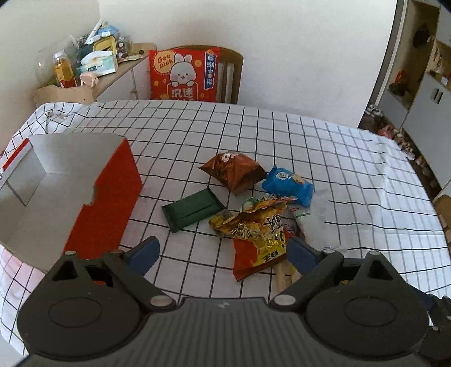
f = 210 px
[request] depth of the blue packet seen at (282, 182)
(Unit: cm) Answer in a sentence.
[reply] The blue packet seen at (282, 182) has a depth from the camera of 32.3cm.
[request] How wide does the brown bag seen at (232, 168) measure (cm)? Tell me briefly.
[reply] Measured across, the brown bag seen at (232, 168) comes to 7.7cm.
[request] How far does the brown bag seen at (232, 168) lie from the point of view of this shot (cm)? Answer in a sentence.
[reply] The z-distance from the camera to the brown bag seen at (232, 168) is 32.7cm.
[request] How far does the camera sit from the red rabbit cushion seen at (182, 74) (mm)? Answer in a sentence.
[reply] In camera coordinates, the red rabbit cushion seen at (182, 74) has a depth of 906mm.
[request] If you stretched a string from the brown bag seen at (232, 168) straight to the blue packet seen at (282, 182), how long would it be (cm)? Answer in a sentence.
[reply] The actual distance between the brown bag seen at (232, 168) and the blue packet seen at (282, 182) is close to 8.1cm.
